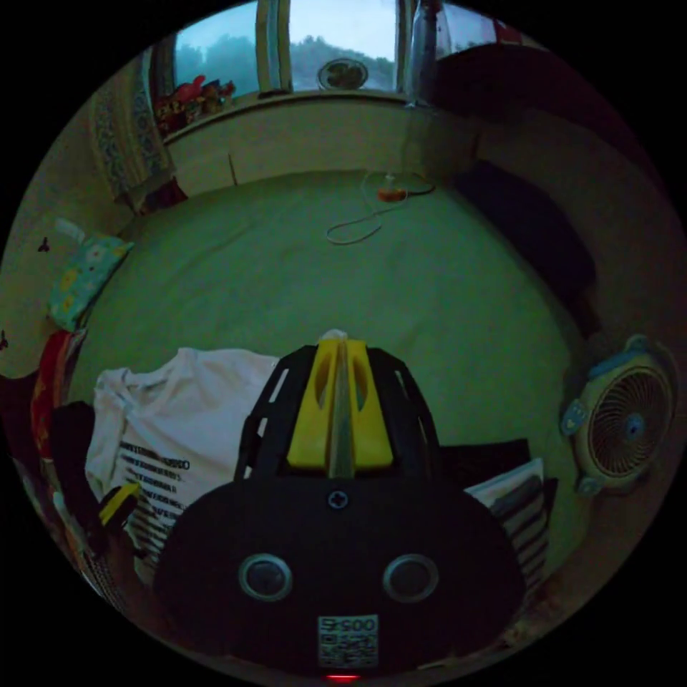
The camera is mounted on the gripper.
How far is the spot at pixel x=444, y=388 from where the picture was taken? 33.5 cm
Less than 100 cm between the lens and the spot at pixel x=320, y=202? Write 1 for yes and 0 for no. 1
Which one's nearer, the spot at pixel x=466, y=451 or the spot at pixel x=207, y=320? The spot at pixel x=466, y=451
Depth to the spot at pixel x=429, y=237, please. 56.2 cm
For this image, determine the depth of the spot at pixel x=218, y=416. 31.2 cm
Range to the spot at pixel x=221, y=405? 32.1 cm
